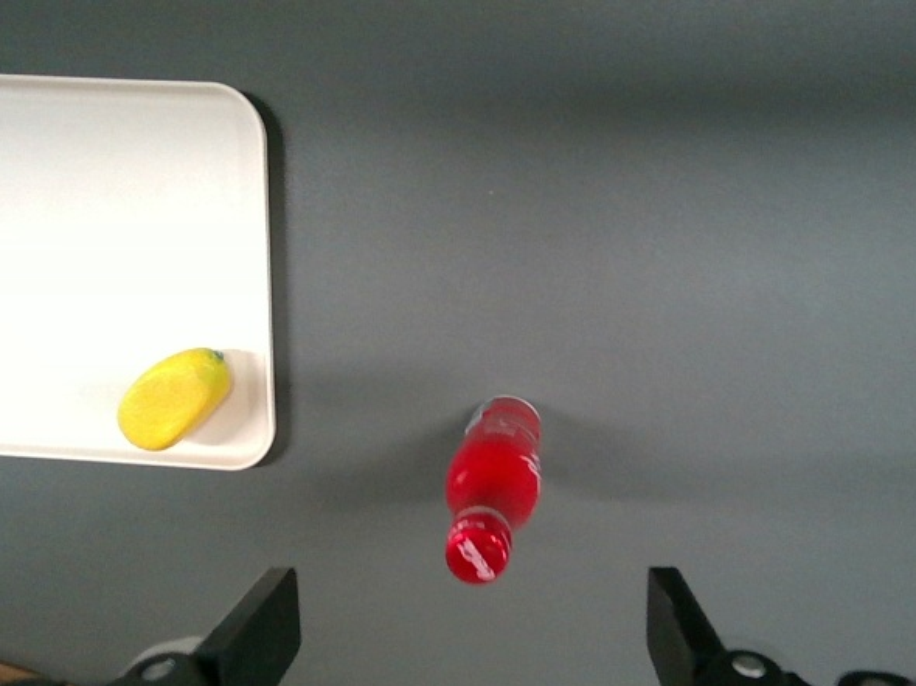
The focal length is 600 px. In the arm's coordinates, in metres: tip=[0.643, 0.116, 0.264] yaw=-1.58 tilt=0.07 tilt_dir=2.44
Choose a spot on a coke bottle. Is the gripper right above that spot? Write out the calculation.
Coke bottle: pixel (494, 485)
Where the gripper would land: (509, 378)
Error right in the picture ≈ -0.002 m
Error up in the picture ≈ -0.027 m
Picture right, in the arm's axes = (cos(yaw), sin(yaw)) = (cos(-1.58), sin(-1.58)) = (-0.009, -1.000)
Picture up, in the arm's axes = (-sin(yaw), cos(yaw)) = (1.000, -0.009)
Move = error right * picture right + error up * picture up = -0.002 * (-0.009, -1.000) + (-0.027) * (1.000, -0.009) = (-0.027, 0.002) m
New position = tip + move = (0.643, 0.116) + (-0.027, 0.002) = (0.616, 0.118) m
Length of the move = sqrt((-0.027)^2 + 0.002^2) = 0.027 m
Lined up (within 0.02 m)? 0.027 >= 0.02, so no
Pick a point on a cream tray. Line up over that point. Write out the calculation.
Cream tray: pixel (126, 202)
Where the gripper would land: (509, 378)
Error right in the picture ≈ -0.262 m
Error up in the picture ≈ 0.130 m
Picture right, in the arm's axes = (cos(yaw), sin(yaw)) = (cos(-1.58), sin(-1.58)) = (-0.009, -1.000)
Picture up, in the arm's axes = (-sin(yaw), cos(yaw)) = (1.000, -0.009)
Move = error right * picture right + error up * picture up = -0.262 * (-0.009, -1.000) + 0.130 * (1.000, -0.009) = (0.132, 0.261) m
New position = tip + move = (0.643, 0.116) + (0.132, 0.261) = (0.775, 0.377) m
Length of the move = sqrt(0.132^2 + 0.261^2) = 0.292 m
Lined up before the move (within 0.02 m)? 0.292 >= 0.02, so no
